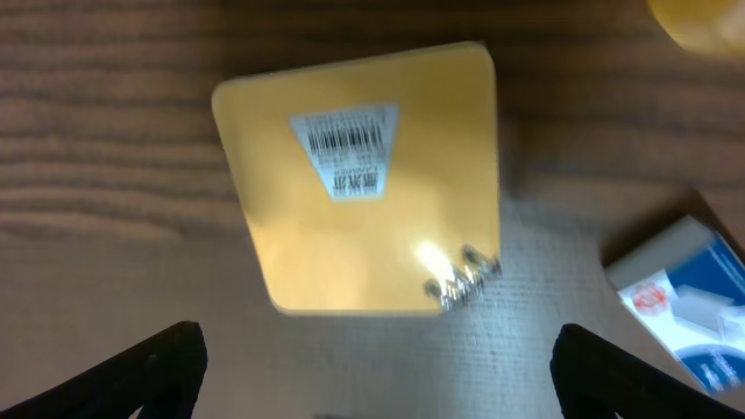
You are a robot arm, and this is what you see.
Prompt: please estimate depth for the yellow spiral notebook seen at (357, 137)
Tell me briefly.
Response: The distance from the camera to the yellow spiral notebook seen at (357, 137) is 10.6 centimetres.

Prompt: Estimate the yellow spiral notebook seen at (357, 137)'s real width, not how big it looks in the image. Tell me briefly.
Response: The yellow spiral notebook seen at (357, 137) is approximately 8.0 centimetres in width.

